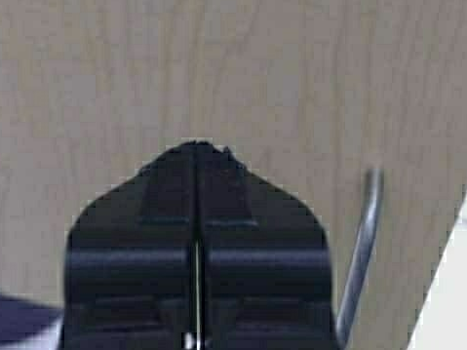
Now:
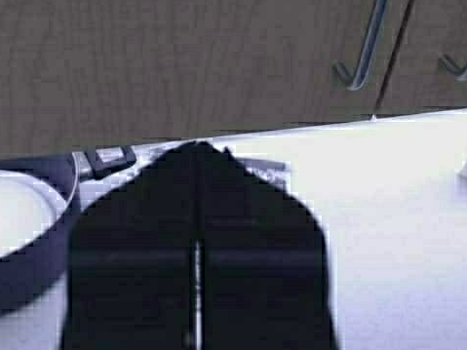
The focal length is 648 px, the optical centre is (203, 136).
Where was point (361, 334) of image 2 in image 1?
out of view
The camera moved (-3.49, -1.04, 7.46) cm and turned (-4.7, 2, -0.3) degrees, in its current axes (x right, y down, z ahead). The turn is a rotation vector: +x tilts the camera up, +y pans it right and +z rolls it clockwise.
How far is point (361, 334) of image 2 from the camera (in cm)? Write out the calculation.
Match in image 1: out of view, so can't triangulate
Depth ≈ 68.1 cm
